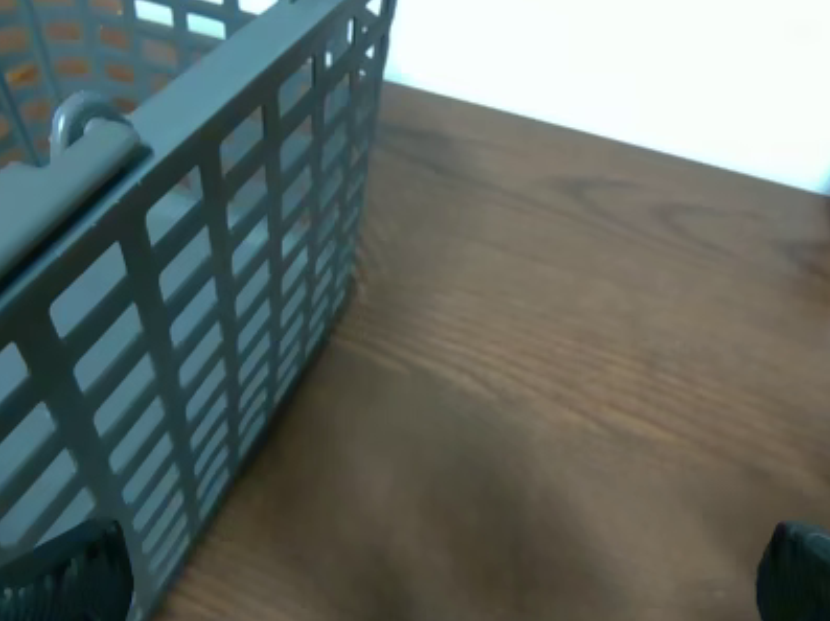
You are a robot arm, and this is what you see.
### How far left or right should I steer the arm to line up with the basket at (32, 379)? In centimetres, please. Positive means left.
+9

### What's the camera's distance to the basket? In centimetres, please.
15

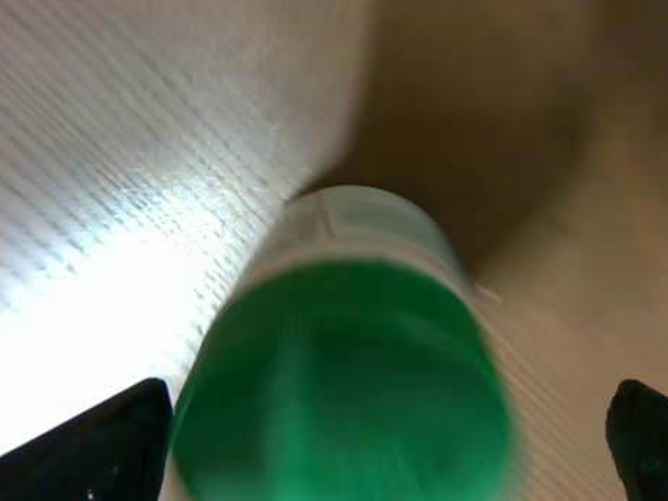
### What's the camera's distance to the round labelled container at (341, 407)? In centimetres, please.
8

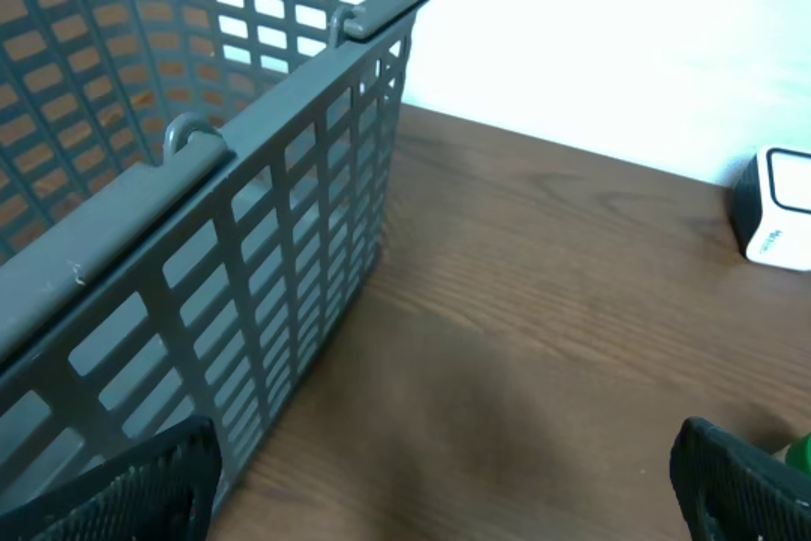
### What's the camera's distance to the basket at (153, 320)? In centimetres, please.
16

